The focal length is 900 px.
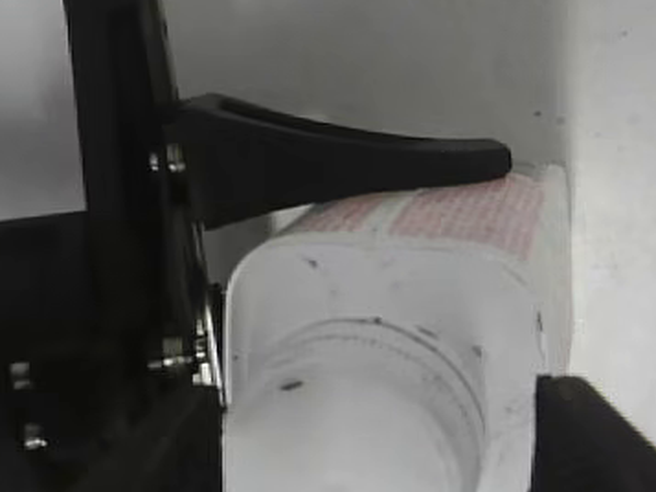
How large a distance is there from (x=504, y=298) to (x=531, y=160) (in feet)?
0.316

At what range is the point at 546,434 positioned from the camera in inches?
4.23

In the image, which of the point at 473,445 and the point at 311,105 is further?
the point at 311,105

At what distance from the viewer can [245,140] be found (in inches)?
7.05

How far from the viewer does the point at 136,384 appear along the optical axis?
0.170m

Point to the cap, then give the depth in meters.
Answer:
(355, 476), 0.123 meters

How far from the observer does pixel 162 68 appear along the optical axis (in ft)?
0.643

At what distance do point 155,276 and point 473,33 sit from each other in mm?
98

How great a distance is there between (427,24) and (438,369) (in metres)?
0.120

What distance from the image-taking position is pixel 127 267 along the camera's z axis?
178 mm

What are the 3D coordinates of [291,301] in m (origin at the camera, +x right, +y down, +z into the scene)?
(-0.006, 0.009, 0.147)

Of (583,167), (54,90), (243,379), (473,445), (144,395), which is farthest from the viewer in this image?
(54,90)

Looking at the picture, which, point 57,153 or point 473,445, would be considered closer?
point 473,445

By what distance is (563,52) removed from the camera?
0.216 metres

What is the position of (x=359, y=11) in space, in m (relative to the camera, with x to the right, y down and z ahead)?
(0.008, -0.059, 0.226)

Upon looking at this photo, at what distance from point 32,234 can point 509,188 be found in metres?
0.095

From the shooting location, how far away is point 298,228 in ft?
0.523

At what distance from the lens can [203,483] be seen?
10.9 centimetres
